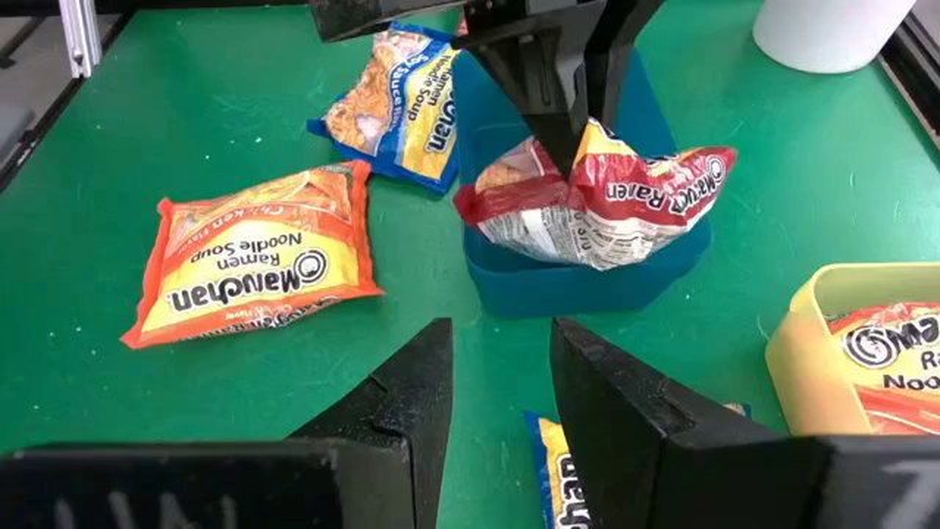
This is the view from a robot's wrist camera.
**Question:** Suppose this photo were printed on window glass so it reads correctly from indoors. Seen from indoors, is the red Maruchan noodle packet at (x=598, y=219) to the left or right of the round logo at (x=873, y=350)? Return JSON.
**Answer:** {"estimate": "left"}

**Question:** Printed on a clear overhead transparency and flipped over, which side of the red Maruchan noodle packet at (x=598, y=219) would the round logo show up on, right or left? Return JSON.
**Answer:** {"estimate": "left"}

**Question:** If fog creeps into the image from the top edge, which of the round logo or the red Maruchan noodle packet at (x=598, y=219) is swallowed first? Return JSON.
**Answer:** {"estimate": "the red Maruchan noodle packet"}

